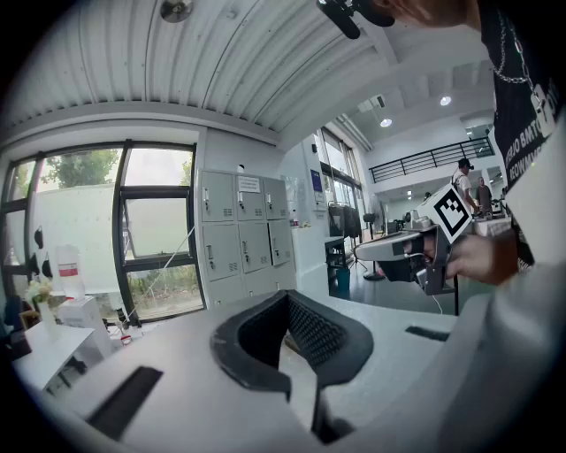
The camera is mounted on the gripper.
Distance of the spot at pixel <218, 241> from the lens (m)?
about 1.00 meters

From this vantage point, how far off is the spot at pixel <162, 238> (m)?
about 1.31 meters

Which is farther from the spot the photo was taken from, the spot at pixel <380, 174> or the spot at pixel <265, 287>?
the spot at pixel <380, 174>

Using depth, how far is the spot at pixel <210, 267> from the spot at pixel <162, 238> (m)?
about 1.02 meters

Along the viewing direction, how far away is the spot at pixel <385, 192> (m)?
about 5.37 meters

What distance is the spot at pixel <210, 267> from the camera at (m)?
about 0.93 meters

